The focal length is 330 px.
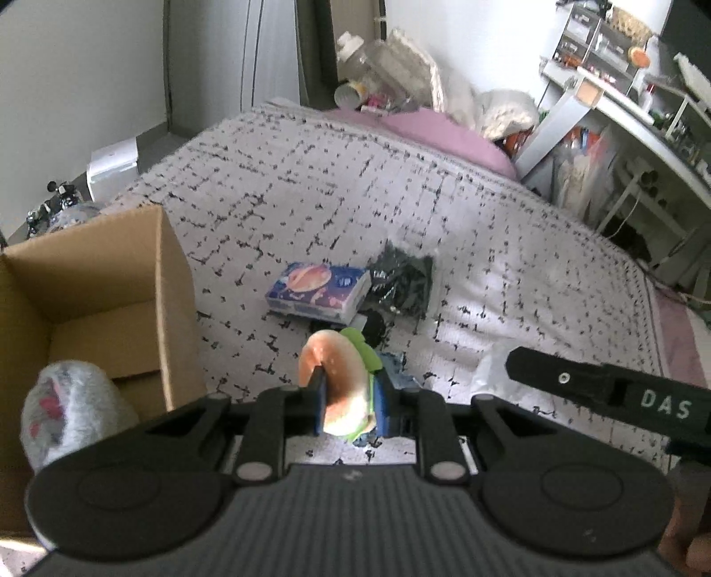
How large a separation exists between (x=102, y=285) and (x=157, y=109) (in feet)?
4.676

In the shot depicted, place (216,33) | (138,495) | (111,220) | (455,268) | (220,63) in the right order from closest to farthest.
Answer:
(138,495) → (111,220) → (455,268) → (216,33) → (220,63)

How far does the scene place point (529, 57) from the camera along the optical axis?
0.634 m

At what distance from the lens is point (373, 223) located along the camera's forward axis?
1.172 feet

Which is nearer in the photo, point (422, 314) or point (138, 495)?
point (138, 495)

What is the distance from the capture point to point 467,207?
0.408m

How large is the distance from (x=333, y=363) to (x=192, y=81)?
146.2 cm

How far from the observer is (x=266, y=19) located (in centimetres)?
79.7

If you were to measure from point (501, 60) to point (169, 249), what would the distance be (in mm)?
959

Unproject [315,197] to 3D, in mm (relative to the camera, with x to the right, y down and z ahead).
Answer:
(-41, -113, 364)

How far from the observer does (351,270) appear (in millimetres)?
265

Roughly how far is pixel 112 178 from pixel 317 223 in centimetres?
99.8

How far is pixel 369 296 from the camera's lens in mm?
282

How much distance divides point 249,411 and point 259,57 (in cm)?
124.6

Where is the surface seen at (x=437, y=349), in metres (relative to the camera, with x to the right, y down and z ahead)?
(0.072, 0.045, 0.268)

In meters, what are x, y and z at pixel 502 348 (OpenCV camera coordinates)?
(0.083, 0.029, 0.168)

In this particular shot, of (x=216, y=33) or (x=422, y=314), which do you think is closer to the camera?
(x=422, y=314)

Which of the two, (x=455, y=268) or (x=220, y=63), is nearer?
(x=455, y=268)

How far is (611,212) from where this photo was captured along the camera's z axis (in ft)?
2.223

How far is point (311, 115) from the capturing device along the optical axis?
485mm

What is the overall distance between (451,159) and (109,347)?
50.2 cm

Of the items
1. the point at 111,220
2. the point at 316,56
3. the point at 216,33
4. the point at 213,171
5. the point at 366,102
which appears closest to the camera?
the point at 111,220

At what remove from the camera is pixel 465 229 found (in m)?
0.382
